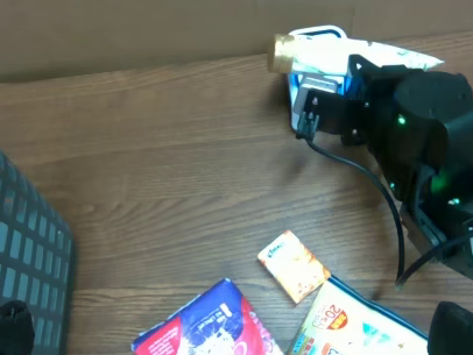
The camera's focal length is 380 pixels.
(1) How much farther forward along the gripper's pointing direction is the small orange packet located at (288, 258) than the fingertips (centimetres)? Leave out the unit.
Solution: 30.6
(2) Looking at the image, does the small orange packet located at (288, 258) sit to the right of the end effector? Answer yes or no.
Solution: Yes.
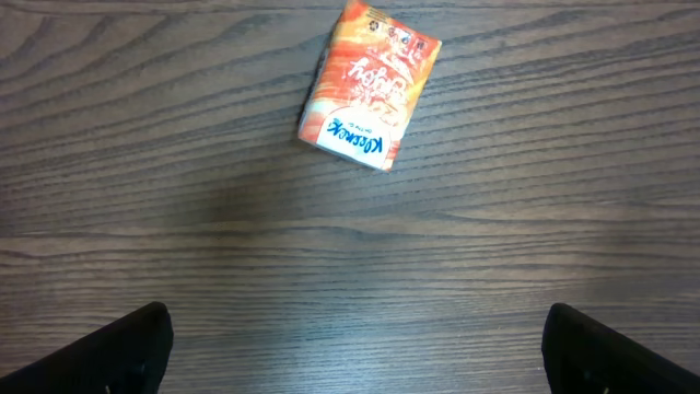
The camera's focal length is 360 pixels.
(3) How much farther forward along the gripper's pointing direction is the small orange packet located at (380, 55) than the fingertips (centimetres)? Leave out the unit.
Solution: 12.1
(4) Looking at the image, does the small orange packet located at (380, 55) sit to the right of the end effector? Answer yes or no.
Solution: Yes.
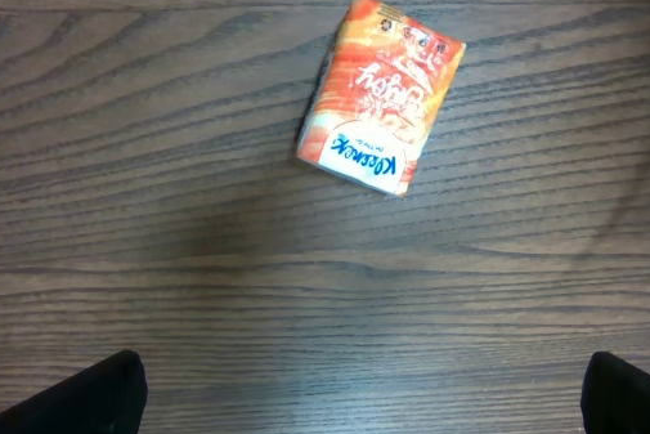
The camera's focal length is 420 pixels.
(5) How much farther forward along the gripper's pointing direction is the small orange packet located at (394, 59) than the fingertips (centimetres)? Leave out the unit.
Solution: 12.1
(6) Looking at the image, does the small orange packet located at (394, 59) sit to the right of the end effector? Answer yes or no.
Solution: Yes.
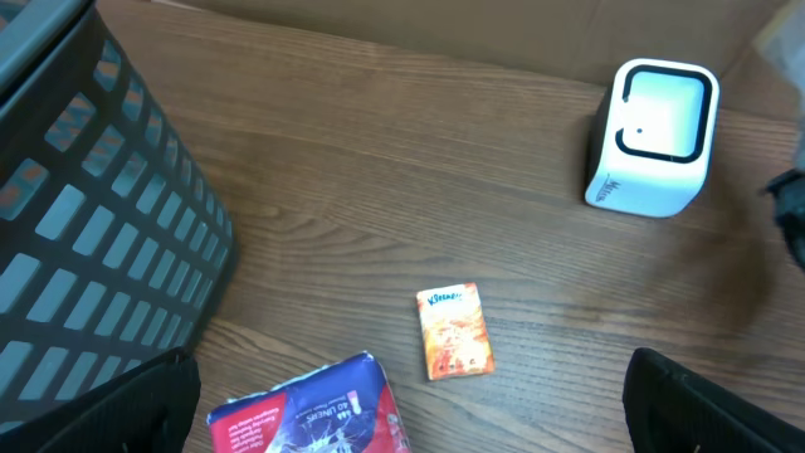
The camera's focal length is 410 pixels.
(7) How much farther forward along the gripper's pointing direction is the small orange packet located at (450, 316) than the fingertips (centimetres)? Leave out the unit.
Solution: 20.4
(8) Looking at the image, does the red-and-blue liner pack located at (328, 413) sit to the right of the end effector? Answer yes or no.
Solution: No.
